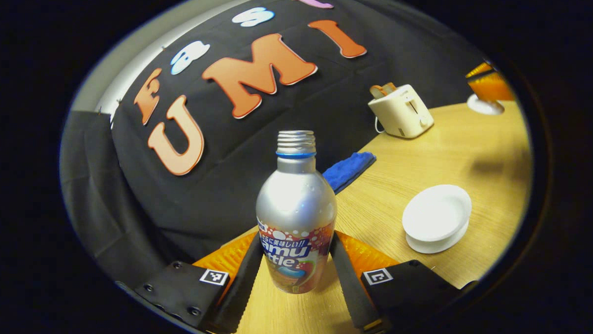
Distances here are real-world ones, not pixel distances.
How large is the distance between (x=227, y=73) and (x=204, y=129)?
0.864 ft

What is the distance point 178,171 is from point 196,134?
19.6 cm

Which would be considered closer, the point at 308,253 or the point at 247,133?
the point at 308,253

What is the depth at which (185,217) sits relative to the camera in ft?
1.855

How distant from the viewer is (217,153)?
52.9 centimetres

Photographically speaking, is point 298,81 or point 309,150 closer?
point 309,150

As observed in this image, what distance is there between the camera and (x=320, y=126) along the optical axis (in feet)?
1.815

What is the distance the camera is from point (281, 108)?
1.697 feet

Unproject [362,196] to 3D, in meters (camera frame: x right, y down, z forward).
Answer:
(0.145, 0.073, 0.318)

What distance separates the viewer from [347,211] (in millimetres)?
299

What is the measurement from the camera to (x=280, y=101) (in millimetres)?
510

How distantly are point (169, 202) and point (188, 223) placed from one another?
5.69 inches

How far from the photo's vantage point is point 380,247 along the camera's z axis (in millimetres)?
165

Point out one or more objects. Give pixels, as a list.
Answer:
- tabletop (450, 147)

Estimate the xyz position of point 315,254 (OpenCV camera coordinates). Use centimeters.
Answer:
(1.5, 7.5, 10.1)

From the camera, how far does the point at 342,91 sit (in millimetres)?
531

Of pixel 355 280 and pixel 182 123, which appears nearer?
pixel 355 280

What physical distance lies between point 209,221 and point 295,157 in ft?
2.246
